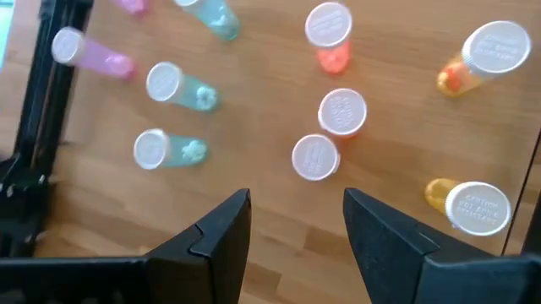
Q: Horizontally in the camera view, the space between the yellow bottle located at <496, 47> and the pink medicine bottle located at <330, 20> lies on which side of the pink medicine bottle located at <330, 20>, right or left?
A: Right
Q: Pulling a string tight with the pink medicine bottle located at <330, 20> as the anchor and the yellow bottle located at <496, 47> as the far end, which way does it stretch in the image, right or left?
A: Right
